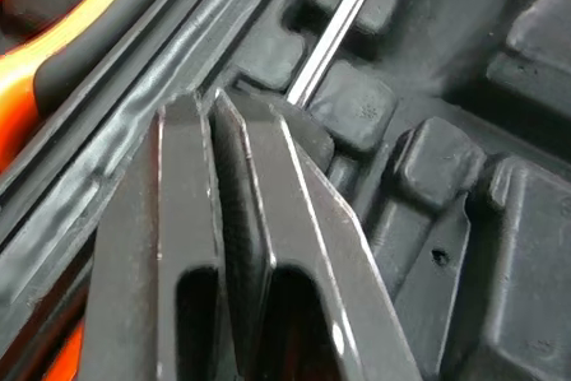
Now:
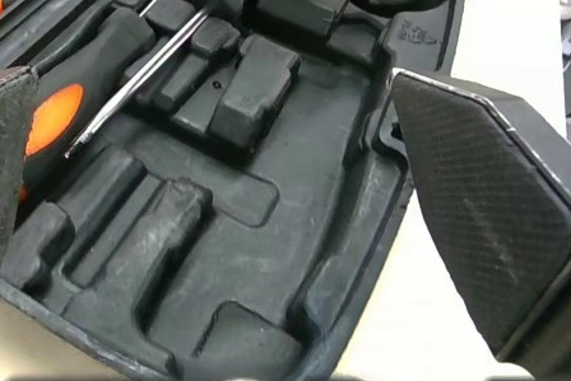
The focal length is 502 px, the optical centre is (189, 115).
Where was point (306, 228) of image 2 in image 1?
out of view
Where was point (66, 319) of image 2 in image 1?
out of view
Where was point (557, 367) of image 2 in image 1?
on the gripper
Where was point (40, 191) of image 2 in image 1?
out of view
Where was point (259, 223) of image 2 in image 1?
out of view
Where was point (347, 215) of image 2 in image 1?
out of view
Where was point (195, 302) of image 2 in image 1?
out of view
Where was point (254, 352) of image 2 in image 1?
out of view
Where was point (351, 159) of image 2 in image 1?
out of view
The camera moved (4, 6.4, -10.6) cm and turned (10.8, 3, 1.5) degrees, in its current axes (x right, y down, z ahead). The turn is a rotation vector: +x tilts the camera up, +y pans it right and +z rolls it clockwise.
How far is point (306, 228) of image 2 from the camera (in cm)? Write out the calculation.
Same point in image 1: out of view, so can't triangulate
Depth by eye ≈ 17.8 cm
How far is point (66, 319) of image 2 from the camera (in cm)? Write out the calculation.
Same point in image 1: out of view, so can't triangulate
Depth by eye ≈ 14.0 cm
